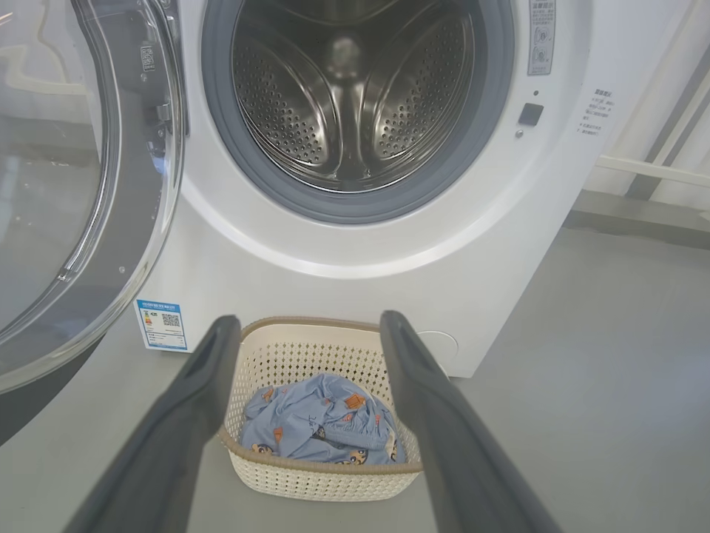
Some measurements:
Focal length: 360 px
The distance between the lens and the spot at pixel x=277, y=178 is 434 millimeters.
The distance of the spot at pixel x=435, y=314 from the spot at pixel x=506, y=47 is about 349 millimeters.
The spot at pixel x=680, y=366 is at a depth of 828 millimeters.
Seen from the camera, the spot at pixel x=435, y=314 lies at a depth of 561 millimeters.
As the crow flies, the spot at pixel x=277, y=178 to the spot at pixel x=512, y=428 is 535 millimeters.
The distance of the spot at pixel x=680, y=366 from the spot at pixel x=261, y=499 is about 896 millimeters.
